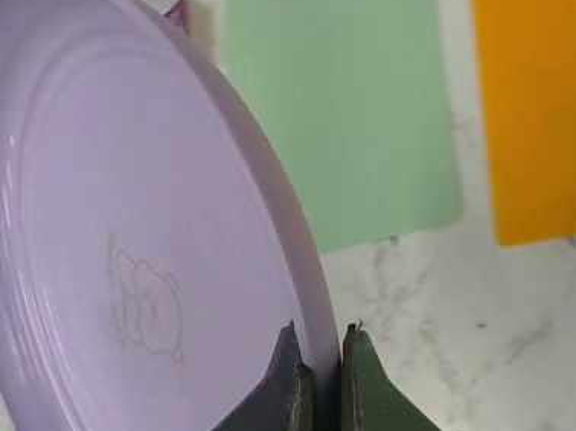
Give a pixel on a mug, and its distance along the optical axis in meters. This photo doesn't show any mug.
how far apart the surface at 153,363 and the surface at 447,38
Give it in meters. About 0.363m.
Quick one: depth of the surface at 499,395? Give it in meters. About 0.366m.
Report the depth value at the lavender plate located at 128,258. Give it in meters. About 0.204m.
